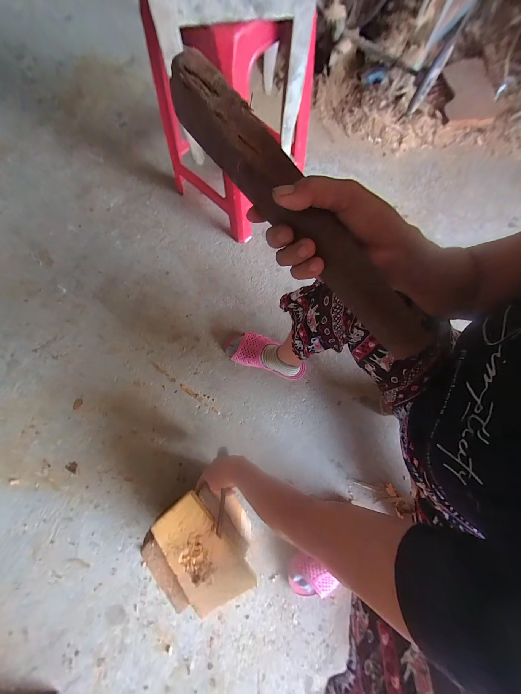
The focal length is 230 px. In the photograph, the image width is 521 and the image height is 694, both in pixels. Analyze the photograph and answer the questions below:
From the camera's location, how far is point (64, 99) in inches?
40.71

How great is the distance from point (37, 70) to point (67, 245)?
94.8 cm

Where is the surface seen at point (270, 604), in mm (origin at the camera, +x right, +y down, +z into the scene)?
(26, 666, 596)

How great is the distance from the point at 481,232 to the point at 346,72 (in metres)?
0.86

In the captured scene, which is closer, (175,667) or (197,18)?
(197,18)

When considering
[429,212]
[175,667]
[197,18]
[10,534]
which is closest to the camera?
[197,18]

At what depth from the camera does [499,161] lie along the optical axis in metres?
0.94

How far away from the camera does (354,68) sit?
95.9 cm

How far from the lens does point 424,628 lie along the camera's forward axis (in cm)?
17.0

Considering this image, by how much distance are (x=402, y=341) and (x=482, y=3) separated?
1860 millimetres

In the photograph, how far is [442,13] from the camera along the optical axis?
81.1cm

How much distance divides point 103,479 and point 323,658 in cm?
71.8

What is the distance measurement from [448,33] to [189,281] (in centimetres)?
153.1

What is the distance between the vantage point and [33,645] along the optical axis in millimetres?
566

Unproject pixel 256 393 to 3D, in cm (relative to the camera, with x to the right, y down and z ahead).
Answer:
(-1.4, 14.5, 71.4)

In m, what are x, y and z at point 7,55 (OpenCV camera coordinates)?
(-1.164, -1.343, 1.063)

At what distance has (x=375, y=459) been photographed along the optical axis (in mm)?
682

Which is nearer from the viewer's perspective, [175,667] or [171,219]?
[175,667]

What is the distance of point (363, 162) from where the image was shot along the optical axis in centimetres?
93.3

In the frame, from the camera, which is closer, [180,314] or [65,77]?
[180,314]

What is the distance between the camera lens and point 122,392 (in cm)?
70.0

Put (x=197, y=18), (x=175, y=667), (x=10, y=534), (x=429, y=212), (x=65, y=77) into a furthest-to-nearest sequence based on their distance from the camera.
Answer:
(x=65, y=77), (x=429, y=212), (x=10, y=534), (x=175, y=667), (x=197, y=18)

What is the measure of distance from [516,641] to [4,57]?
225.4 cm
